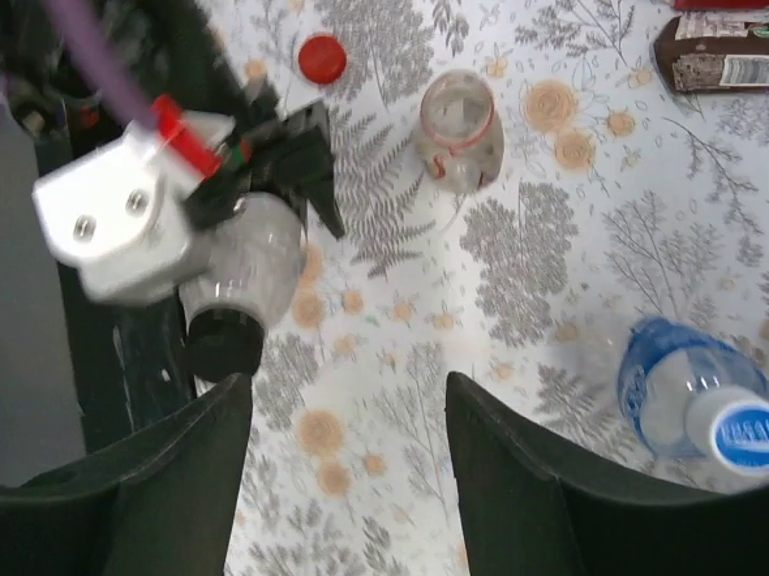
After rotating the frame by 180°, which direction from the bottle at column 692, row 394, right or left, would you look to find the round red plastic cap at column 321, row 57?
right
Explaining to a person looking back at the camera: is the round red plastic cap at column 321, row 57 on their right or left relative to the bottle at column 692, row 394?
right
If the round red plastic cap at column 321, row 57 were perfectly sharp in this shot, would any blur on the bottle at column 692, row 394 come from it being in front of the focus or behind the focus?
in front of the focus
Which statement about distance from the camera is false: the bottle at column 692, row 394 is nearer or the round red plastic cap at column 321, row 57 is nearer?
the round red plastic cap is nearer
